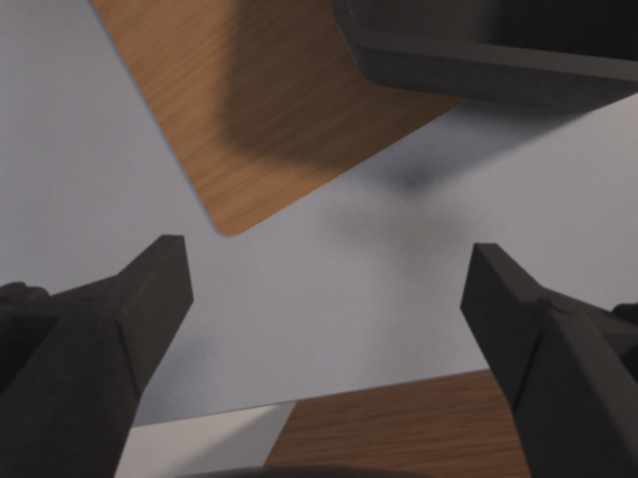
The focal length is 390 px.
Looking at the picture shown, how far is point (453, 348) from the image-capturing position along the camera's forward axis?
20.6 centimetres

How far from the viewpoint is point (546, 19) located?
17.2 centimetres

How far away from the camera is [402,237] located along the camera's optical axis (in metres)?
0.204

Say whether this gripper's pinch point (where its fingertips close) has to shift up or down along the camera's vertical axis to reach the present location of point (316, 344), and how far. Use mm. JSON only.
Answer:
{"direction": "down", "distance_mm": 52}

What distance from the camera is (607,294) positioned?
0.608ft

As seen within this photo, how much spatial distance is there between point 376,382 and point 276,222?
0.350 ft

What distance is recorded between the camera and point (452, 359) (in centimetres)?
20.7

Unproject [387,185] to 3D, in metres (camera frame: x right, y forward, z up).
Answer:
(0.036, 0.203, 0.028)

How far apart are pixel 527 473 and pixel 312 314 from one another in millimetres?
471

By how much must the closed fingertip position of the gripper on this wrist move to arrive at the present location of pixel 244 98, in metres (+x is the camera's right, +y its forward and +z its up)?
(-0.043, 0.112, 0.086)

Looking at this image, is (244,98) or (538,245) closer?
(538,245)

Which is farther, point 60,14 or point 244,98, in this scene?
point 60,14

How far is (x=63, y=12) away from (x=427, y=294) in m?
0.270

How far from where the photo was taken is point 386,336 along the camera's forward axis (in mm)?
213

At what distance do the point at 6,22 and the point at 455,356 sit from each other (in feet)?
1.104

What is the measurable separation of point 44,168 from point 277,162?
16.1 cm

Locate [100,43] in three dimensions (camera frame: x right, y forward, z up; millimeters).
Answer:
(-130, 230, 117)

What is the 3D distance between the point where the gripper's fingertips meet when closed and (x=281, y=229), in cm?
12.3

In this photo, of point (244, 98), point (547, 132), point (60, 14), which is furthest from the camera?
point (60, 14)

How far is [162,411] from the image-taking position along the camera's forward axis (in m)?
0.255

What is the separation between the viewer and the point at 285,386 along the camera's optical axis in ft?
0.760

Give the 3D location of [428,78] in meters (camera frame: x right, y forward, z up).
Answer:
(0.047, 0.165, 0.069)

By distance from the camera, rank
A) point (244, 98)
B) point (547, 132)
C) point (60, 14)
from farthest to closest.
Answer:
point (60, 14)
point (244, 98)
point (547, 132)

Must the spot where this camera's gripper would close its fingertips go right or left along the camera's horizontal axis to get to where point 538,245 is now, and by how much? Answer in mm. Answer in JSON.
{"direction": "right", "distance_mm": 106}

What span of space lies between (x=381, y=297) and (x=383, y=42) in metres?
0.126

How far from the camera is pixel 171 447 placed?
41.72 inches
